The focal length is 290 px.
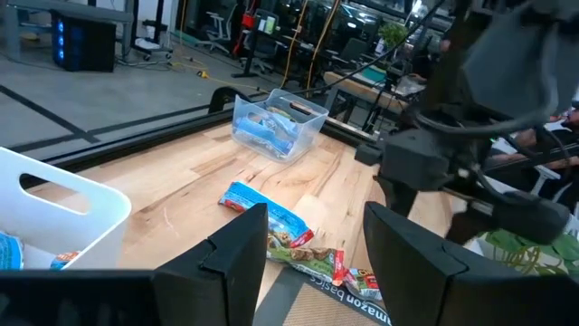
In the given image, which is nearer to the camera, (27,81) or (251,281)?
(251,281)

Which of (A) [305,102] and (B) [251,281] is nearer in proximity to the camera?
(B) [251,281]

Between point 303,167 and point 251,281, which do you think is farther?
point 303,167

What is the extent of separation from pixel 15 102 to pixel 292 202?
259.9 centimetres

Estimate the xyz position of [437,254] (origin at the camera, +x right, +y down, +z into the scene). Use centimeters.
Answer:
(3.3, 2.0, 6.7)

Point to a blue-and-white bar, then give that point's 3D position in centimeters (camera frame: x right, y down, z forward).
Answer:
(282, 218), at (-1.0, 6.2, 34.3)

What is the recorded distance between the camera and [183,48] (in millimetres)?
5013

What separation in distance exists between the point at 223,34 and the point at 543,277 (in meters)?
5.560

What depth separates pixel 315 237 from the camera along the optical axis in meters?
0.376

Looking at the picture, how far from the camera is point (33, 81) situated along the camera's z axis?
242.0 cm

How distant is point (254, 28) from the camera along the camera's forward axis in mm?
4467

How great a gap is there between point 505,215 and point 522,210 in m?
0.012

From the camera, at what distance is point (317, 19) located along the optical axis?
4338mm

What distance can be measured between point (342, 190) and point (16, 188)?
42.5 centimetres

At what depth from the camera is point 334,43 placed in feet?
14.376

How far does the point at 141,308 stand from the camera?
0.117ft

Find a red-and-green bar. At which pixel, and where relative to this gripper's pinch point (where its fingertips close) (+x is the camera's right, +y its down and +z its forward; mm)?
[327,261], offset (28, 83, 205)

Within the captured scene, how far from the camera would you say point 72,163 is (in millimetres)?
338

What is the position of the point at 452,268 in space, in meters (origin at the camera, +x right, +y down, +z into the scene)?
(0.033, 0.021, 0.060)
